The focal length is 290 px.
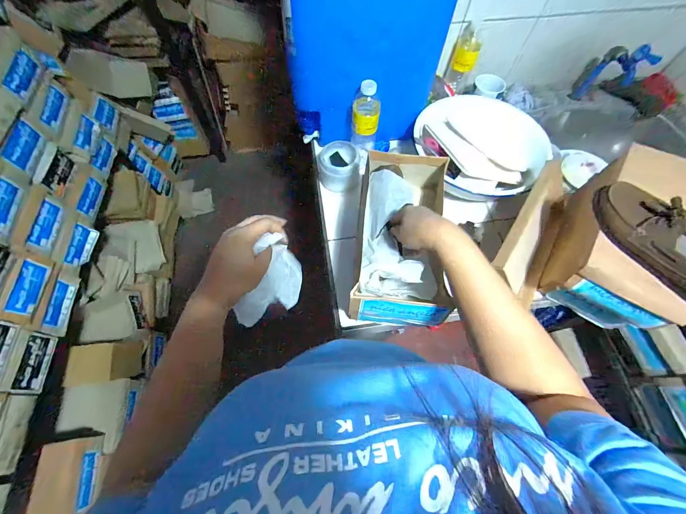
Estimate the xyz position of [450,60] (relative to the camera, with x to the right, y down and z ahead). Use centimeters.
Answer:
(29.5, -53.8, 80.7)

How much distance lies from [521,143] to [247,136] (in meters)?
1.65

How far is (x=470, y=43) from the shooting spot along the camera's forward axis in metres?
0.74

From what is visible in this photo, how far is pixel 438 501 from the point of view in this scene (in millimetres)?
156

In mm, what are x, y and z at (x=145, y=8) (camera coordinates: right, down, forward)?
(-847, -1065, 1264)

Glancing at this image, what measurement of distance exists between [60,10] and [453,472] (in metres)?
1.71

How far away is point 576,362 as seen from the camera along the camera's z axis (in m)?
1.01

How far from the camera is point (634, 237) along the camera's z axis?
459 mm

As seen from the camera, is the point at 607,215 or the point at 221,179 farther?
the point at 221,179

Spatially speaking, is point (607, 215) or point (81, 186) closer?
point (607, 215)

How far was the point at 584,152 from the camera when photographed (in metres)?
1.00

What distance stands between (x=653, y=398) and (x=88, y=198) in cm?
169.4

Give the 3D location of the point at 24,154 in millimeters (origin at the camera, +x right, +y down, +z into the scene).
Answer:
(-796, -256, 735)

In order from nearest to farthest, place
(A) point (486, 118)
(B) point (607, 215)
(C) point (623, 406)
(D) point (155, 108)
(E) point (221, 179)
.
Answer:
(B) point (607, 215) < (A) point (486, 118) < (C) point (623, 406) < (D) point (155, 108) < (E) point (221, 179)

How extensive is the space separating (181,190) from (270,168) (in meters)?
0.58

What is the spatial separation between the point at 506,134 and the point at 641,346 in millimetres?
653

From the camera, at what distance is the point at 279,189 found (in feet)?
6.94

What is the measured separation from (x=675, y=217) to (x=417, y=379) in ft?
1.59

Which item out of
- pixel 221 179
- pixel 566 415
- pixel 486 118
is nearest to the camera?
pixel 566 415

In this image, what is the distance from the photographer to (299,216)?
7.095 ft

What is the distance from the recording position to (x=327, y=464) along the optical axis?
179 millimetres

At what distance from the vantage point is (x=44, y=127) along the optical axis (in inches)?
31.46
